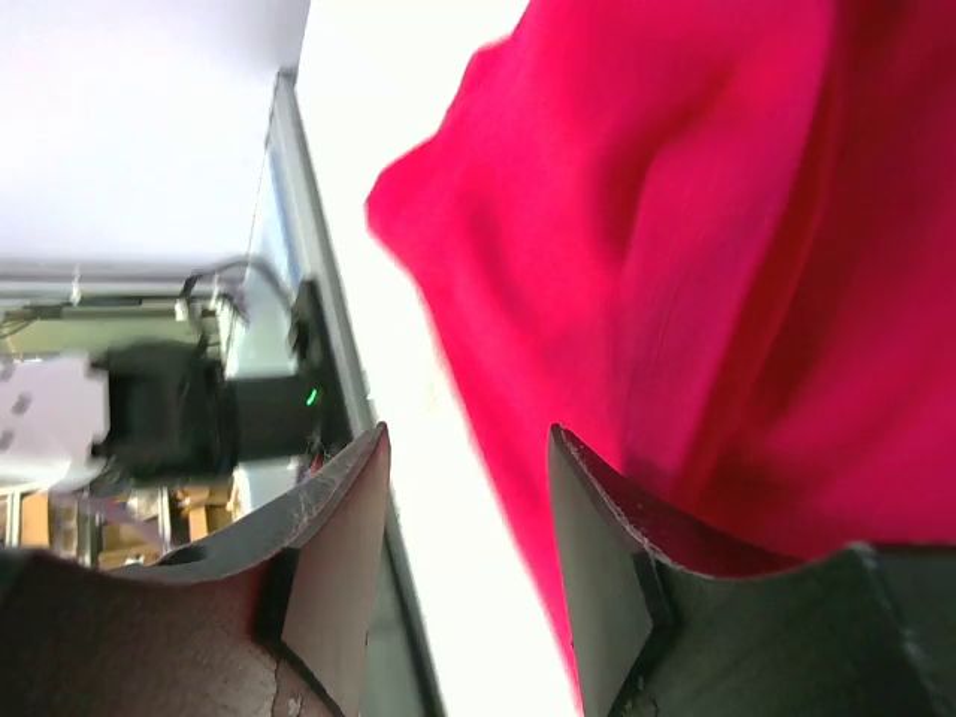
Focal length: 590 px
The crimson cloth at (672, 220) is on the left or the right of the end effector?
Right
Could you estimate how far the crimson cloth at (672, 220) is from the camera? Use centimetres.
Roughly 12.2 cm
